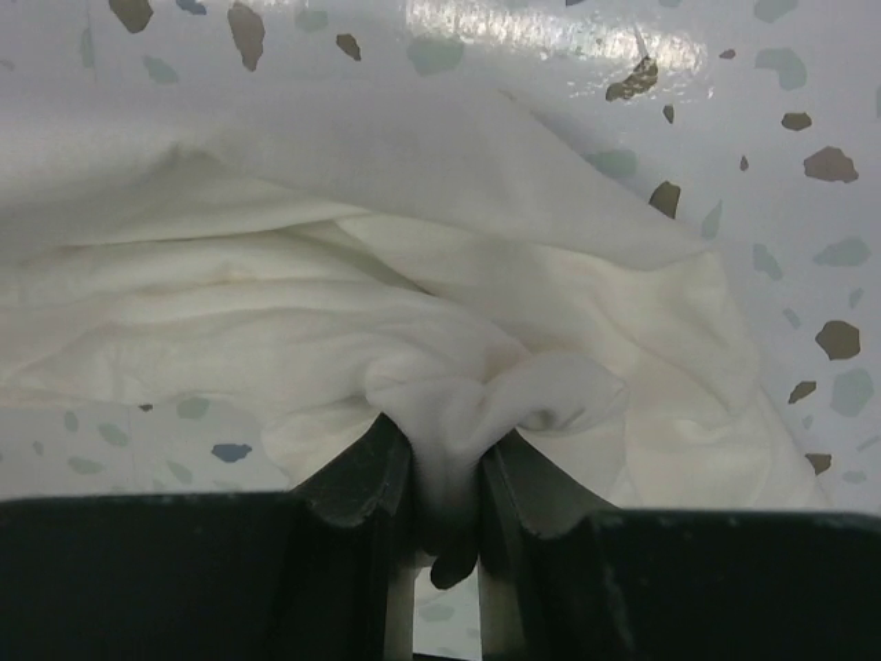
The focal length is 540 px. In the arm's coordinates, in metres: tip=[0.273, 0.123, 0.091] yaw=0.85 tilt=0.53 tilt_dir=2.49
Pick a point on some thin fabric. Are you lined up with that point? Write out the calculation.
Thin fabric: pixel (320, 258)
Going straight down, the gripper lands at: (446, 404)
Gap right in the picture ≈ -0.049 m
Gap up in the picture ≈ 0.029 m
Picture right, in the arm's axes = (cos(yaw), sin(yaw)) = (cos(0.85), sin(0.85)) = (0.660, 0.751)
Picture up, in the arm's axes = (-sin(yaw), cos(yaw)) = (-0.751, 0.660)
Move = gap right · picture right + gap up · picture up = -0.049 · (0.660, 0.751) + 0.029 · (-0.751, 0.660) = (-0.054, -0.018) m
Target = tip + move = (0.273, 0.123) + (-0.054, -0.018) = (0.219, 0.105) m
Length of the move = √((-0.054)² + (-0.018)²) = 0.057 m
Lined up (within 0.02 m)? 0.057 ≥ 0.02, so no
